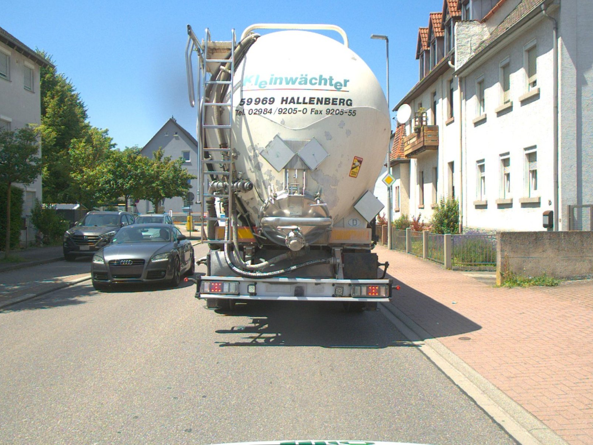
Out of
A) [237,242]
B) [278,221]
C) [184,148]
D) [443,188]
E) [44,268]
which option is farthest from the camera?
[184,148]

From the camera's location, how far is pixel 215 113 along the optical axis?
7.10 metres

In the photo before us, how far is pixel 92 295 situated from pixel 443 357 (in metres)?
7.90

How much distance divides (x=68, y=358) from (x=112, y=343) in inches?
30.8

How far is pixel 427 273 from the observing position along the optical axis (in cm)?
1501

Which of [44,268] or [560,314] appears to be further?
[44,268]

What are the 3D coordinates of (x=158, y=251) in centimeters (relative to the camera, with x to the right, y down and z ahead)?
(-302, 61, 1307)

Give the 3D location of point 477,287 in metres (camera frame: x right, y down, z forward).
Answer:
(3.64, 1.26, 12.06)

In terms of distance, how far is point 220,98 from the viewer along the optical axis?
7.14 metres

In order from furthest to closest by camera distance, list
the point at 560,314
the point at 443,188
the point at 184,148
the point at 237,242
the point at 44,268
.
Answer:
the point at 184,148 → the point at 443,188 → the point at 44,268 → the point at 560,314 → the point at 237,242

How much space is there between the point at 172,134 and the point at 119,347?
6967 centimetres

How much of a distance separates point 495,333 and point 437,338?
768mm

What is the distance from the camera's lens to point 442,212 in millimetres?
24656

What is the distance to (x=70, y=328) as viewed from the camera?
8.36 metres

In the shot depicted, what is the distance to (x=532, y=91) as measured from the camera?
17.5 m

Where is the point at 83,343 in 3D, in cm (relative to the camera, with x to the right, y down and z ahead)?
(-262, 142, 739)

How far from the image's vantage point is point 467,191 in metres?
23.8

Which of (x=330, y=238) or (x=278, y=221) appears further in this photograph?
(x=330, y=238)

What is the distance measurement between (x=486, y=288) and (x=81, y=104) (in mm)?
48436

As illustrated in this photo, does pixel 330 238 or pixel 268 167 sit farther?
pixel 330 238

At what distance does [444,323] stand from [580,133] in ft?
31.8

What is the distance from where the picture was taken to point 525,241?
12.0 m

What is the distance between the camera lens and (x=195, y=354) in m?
6.94
